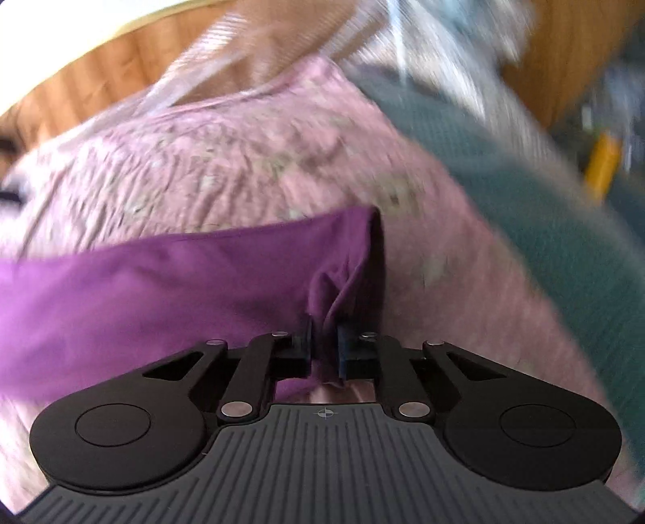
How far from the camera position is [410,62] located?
0.461 m

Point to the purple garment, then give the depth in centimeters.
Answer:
[173, 282], 17.6 centimeters

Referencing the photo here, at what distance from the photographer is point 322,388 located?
5.12 inches

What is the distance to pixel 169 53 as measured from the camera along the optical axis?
393mm

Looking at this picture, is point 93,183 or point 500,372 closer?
point 500,372

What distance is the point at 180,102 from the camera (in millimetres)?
450

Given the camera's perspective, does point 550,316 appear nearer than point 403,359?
No

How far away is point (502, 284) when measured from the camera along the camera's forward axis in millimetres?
173

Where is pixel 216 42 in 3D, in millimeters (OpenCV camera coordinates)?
(-207, -398, 408)

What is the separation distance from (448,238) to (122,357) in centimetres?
23.4

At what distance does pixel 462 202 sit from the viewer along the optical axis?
0.758 feet

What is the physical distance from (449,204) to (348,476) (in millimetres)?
227

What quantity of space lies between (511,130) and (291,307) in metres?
0.445

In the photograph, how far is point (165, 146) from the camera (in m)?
0.369

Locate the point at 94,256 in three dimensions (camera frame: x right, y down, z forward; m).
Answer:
(-0.199, -0.004, 0.196)

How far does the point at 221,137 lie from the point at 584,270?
1.440 feet

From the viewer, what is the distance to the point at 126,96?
41.0 cm

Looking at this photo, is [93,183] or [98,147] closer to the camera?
[93,183]
